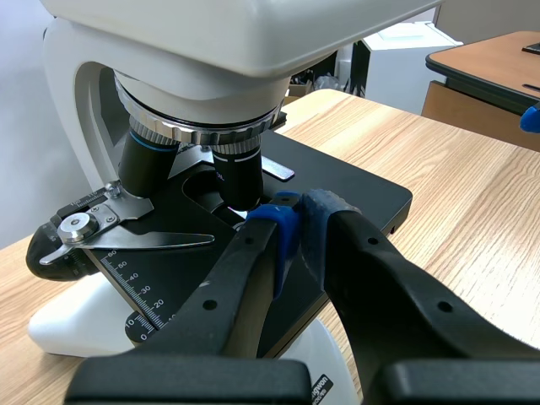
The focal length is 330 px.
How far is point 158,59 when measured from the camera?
9.6 cm

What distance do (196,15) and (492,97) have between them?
2.938 feet

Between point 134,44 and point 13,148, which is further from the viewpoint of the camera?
point 13,148

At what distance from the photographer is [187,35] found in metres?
0.08

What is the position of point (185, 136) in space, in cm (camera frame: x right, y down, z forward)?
(-3.1, -2.6, 11.7)

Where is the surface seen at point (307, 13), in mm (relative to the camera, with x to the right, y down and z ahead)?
(8, -46, 77)

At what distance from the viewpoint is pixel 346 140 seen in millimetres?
576

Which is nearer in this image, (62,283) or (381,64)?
(62,283)

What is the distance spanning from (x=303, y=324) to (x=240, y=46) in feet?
0.34

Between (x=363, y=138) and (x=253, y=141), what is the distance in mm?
479

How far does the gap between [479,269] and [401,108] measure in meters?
1.63

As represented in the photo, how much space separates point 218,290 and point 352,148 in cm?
51.7

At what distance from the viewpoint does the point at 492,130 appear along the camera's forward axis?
0.80 m

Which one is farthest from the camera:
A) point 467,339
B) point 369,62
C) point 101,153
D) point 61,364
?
point 369,62

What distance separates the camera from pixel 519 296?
33.3 centimetres

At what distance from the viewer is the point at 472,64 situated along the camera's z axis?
33.07 inches

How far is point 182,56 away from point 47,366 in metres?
0.34

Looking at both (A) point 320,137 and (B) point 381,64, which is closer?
(A) point 320,137

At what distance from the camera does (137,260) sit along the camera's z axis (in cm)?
14.8

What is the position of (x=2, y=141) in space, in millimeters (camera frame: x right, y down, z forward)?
(-979, -244, 1191)

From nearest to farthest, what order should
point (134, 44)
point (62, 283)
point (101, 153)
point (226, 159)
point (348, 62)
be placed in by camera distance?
point (134, 44)
point (226, 159)
point (101, 153)
point (62, 283)
point (348, 62)

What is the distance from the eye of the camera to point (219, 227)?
0.16 m

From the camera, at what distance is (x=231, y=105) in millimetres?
107
